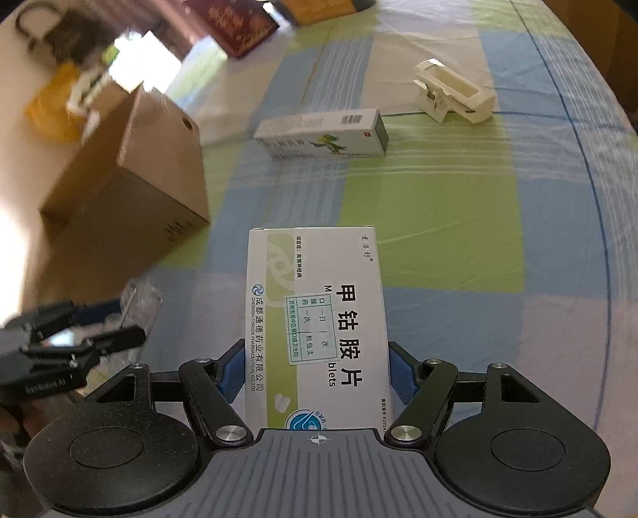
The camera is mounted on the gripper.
Input: Tell me the distance between the camera and the cream plastic clip at [455, 93]. Report lengths in cm.
Output: 20.5
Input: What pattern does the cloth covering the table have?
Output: A plaid or checked pattern
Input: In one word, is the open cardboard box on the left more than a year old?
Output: Unknown
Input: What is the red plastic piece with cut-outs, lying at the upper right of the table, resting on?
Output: The plastic piece is cream, not red; it rests on the tablecloth.
